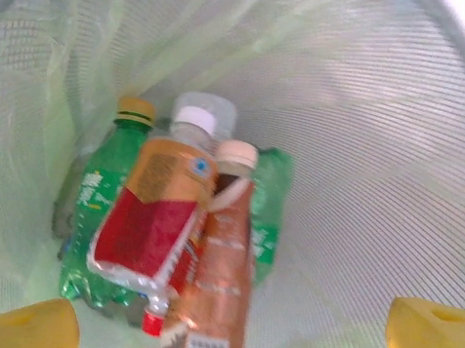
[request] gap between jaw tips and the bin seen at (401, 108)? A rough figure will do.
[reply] 7 inches
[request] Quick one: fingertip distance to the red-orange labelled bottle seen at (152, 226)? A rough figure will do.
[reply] 6 inches
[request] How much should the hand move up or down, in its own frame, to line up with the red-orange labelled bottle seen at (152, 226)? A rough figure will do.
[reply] 2 inches down
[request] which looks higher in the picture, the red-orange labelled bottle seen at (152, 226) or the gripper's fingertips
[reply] the red-orange labelled bottle seen at (152, 226)
